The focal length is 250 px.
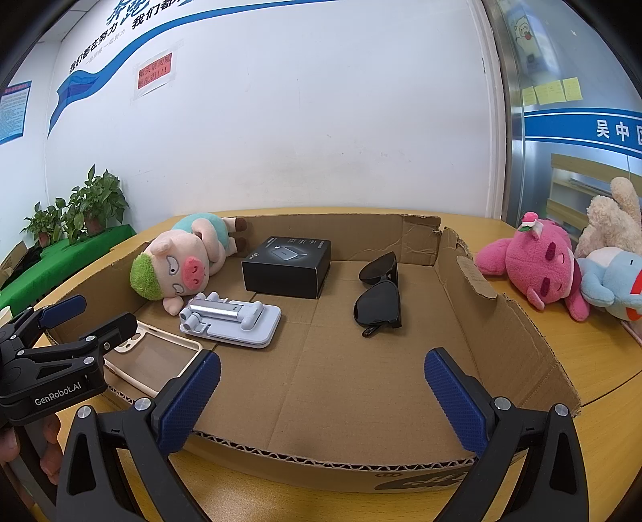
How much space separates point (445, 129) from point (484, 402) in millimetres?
883

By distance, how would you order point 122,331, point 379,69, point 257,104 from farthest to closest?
1. point 257,104
2. point 379,69
3. point 122,331

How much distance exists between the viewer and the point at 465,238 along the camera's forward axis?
1.714 ft

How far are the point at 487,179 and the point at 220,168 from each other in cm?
100.6

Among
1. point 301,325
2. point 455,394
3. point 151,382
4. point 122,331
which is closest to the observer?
point 455,394

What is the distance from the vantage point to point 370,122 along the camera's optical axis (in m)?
0.685

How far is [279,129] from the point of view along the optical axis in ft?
2.407

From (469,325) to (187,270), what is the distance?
325 mm

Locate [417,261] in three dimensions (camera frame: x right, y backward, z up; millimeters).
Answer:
(155, -377, 27)

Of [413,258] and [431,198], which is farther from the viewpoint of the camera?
[431,198]

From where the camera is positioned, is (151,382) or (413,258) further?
(413,258)

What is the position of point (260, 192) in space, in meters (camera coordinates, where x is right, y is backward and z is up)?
(-0.224, -0.849, 0.315)

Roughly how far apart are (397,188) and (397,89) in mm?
359

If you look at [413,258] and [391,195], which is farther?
[391,195]

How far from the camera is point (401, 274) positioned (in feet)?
1.150

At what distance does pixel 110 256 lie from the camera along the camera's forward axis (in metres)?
0.527

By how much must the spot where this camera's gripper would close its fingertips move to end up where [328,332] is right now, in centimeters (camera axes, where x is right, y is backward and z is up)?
(0.6, -11.7, -1.8)

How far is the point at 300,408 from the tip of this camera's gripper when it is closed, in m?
0.073

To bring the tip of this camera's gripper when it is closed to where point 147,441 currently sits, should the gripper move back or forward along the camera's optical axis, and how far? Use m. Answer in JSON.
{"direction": "back", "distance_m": 0.084}

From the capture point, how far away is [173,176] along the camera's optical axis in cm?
85.1

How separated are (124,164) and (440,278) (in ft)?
4.552

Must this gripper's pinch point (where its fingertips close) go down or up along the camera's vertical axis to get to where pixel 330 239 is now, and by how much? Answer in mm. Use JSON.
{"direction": "up", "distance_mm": 98}

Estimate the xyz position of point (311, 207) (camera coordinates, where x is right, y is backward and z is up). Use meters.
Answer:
(-0.035, -0.844, 0.248)

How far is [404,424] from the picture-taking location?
146 mm

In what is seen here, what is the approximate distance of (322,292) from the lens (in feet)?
1.036

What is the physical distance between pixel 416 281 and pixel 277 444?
27.5cm

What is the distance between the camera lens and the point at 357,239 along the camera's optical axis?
38.5cm
